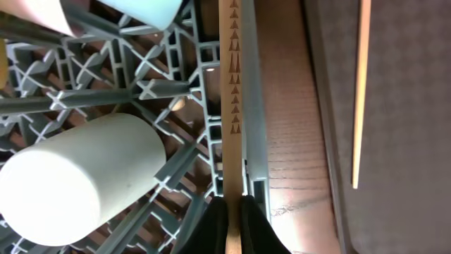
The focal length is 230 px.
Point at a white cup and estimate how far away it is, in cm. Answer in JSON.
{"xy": [75, 177], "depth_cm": 11.7}
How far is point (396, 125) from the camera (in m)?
0.20
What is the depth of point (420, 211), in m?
0.22
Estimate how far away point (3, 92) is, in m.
0.21
